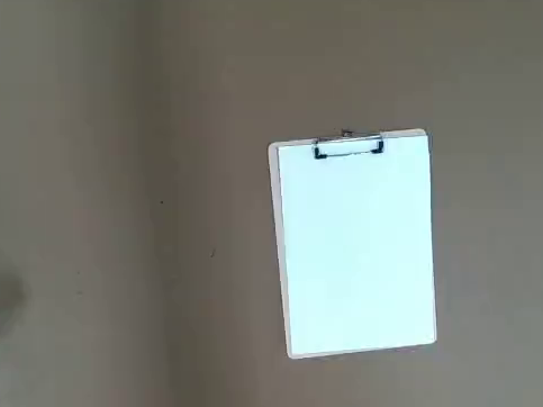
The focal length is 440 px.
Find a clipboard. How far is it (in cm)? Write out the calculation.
Pixel: (351, 192)
Edge pixels: (347, 130), (365, 350)
Size in pixels = √((365 − 347)² + (350 − 130)²) = 221 px
Actual size ≈ 31.3 cm
Distance = focal length × actual size ÷ size in pixels = 440 × 31.3 ÷ 221 = 62.3 cm
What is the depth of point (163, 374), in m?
0.630
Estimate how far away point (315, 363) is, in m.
0.634
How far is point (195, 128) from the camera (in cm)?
59.4
